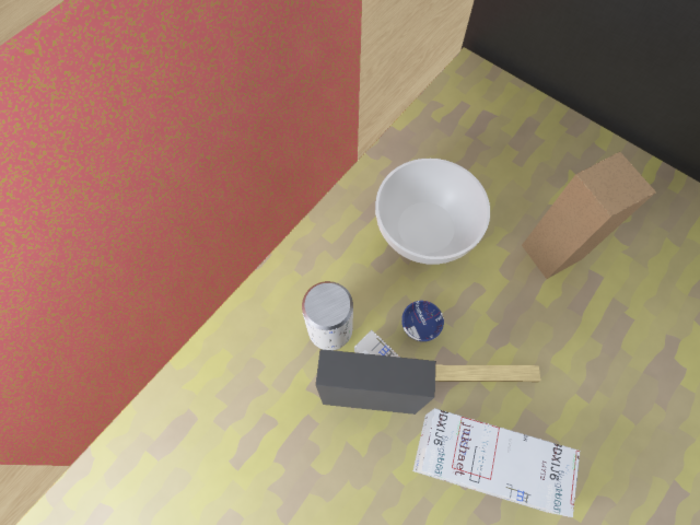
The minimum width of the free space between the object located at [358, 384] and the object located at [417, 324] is 6.0 cm.
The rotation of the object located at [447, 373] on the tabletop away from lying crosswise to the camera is 0°.
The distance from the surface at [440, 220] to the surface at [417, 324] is 18.0 cm.
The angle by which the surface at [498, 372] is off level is 0°.
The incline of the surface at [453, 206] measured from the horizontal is 44°.
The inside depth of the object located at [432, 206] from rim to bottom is 6.8 cm.
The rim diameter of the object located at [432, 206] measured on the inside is 16.2 cm.
